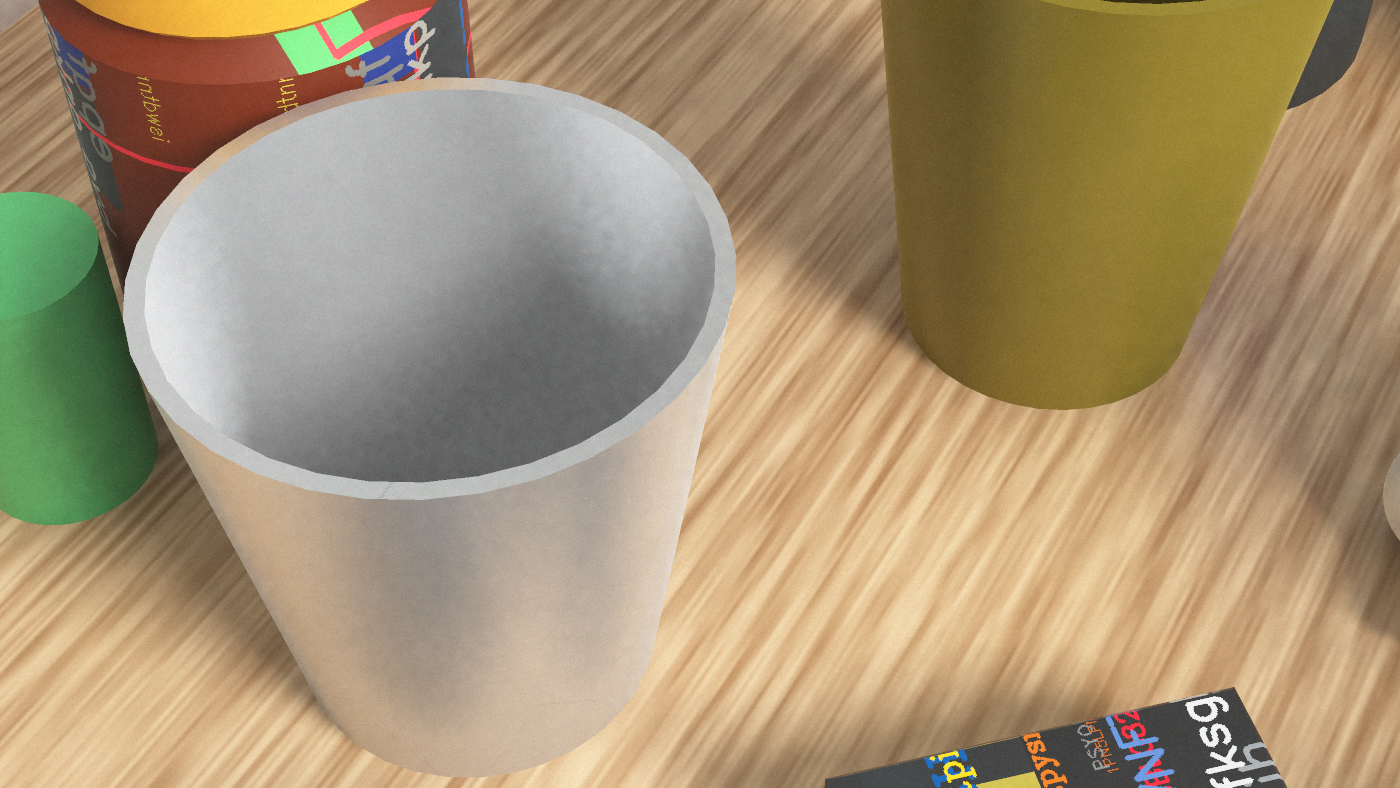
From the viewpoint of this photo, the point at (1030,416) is 39.4 centimetres away.
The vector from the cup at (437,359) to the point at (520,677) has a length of 6.8 centimetres.
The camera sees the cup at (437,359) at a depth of 35.6 centimetres.
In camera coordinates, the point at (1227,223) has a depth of 36.8 centimetres.
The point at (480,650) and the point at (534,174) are 7.9 centimetres apart.
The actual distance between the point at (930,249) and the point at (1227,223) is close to 5.3 centimetres.
